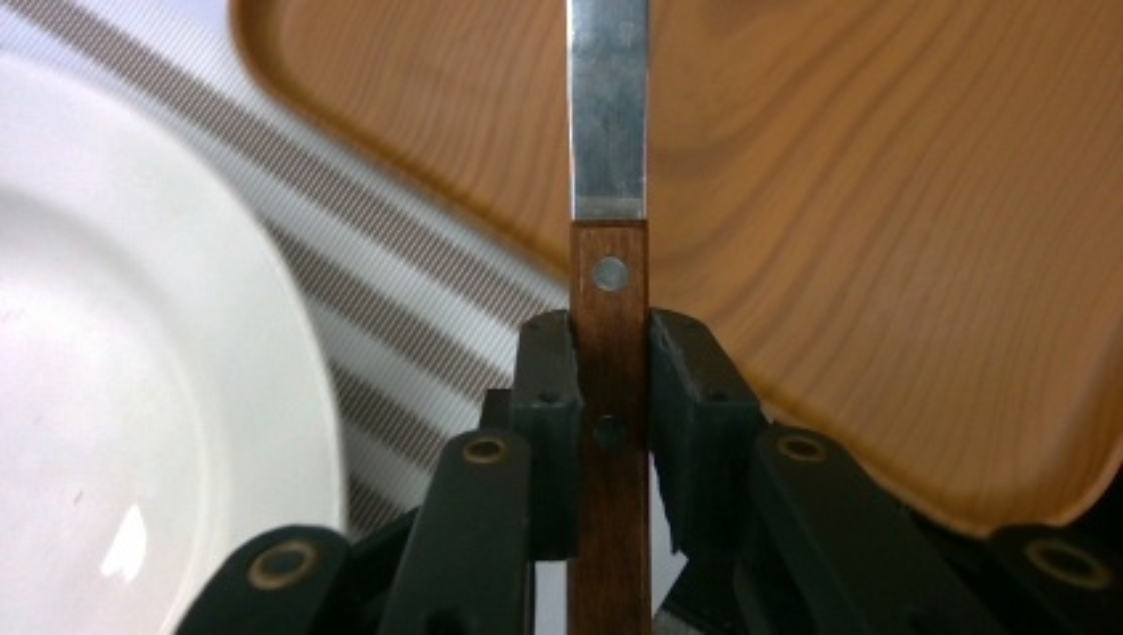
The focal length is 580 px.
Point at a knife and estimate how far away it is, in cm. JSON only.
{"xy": [621, 403], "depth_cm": 9.4}
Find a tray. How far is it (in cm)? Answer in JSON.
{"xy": [885, 157], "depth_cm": 16.5}
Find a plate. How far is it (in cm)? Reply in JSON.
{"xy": [170, 451], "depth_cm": 14.9}
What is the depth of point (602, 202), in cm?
9.3
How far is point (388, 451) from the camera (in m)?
0.158
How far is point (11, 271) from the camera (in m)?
0.152
